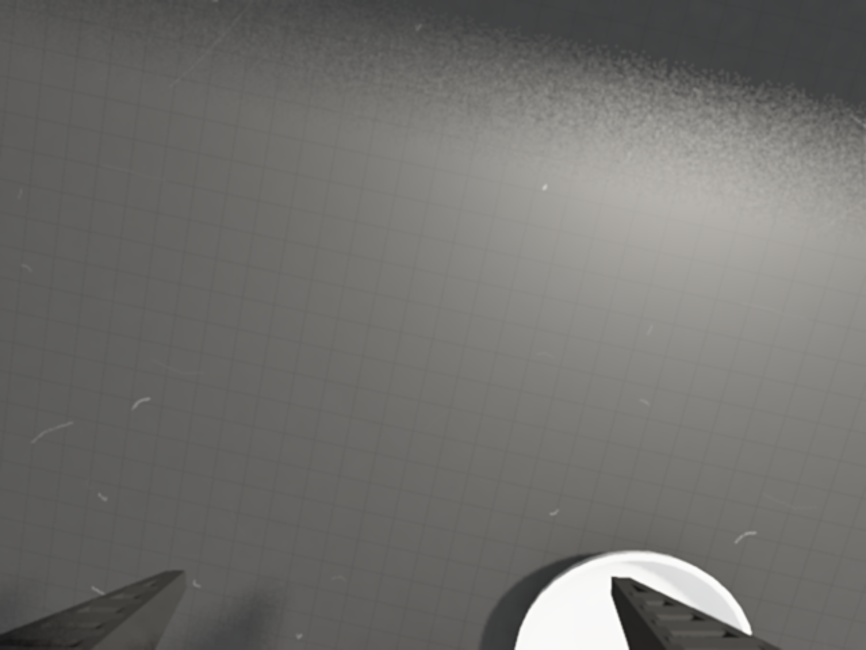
Shift the hand to face the bowl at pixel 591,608: how much over and up or down? Report lengths in inches. A rough figure will do.
4 to the right, then 5 down
Shift the hand to face the spot at pixel 809,75: how much over and up or down? Report lengths in inches. A rough figure will do.
8 to the right, then 6 up
Shift the hand to face the spot at pixel 701,42: how much over and up or down? Report lengths in inches. A rough figure will do.
6 to the right, then 7 up
camera view, up or down, to get the fingers pointed at the spot at pixel 403,283
up
what's the forward distance to the bowl from the fingertips along the gripper's axis
Report lengths in inches. A rough figure will do. Digits only.
8
What is the forward (approach-axis) distance from the jaw tips to the spot at pixel 701,42? Report lengths in inches. A rough figure will do. Digits only.
8
